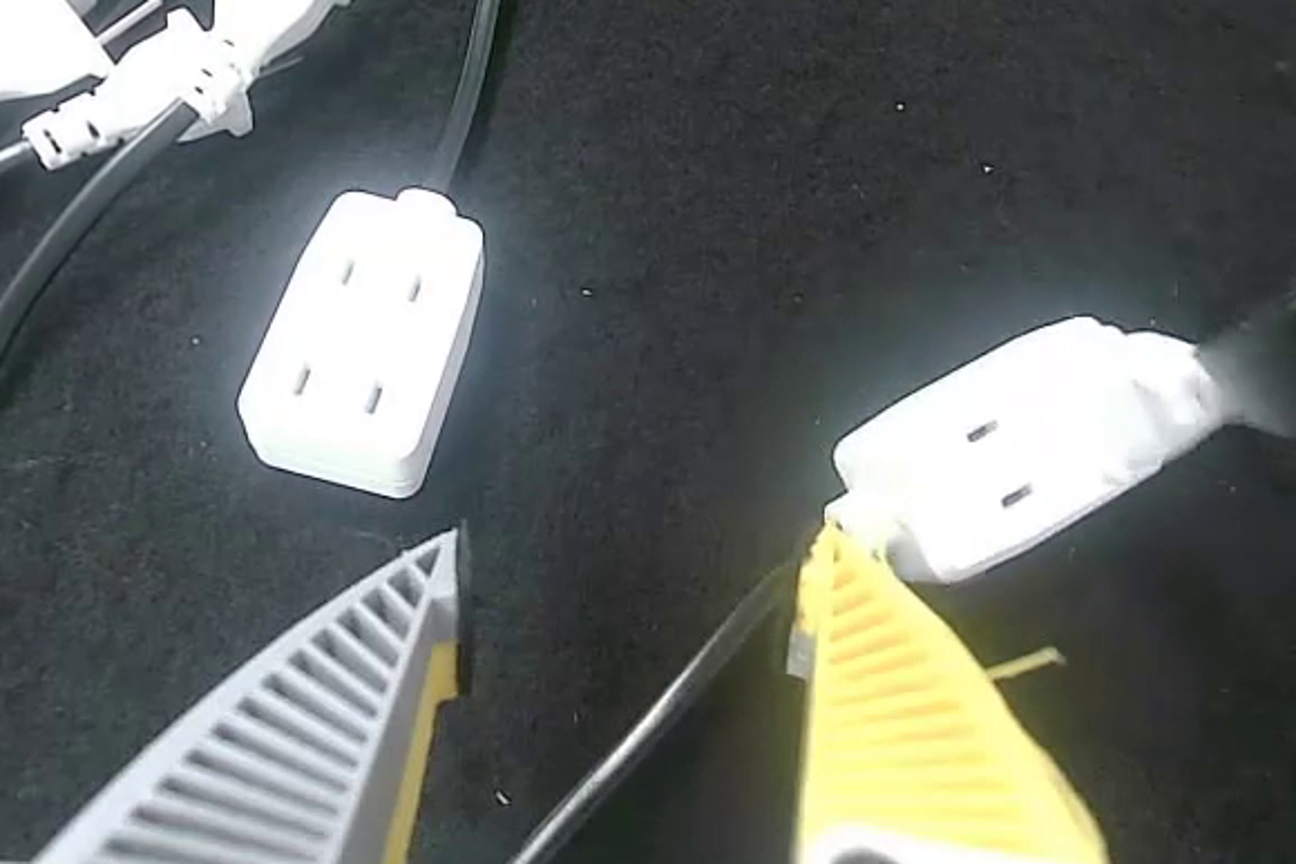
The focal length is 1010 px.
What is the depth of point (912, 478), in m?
0.167
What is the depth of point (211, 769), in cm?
8.5
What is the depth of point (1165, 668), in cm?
17.4
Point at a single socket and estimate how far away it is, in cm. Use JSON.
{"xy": [1017, 449], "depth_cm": 16.2}
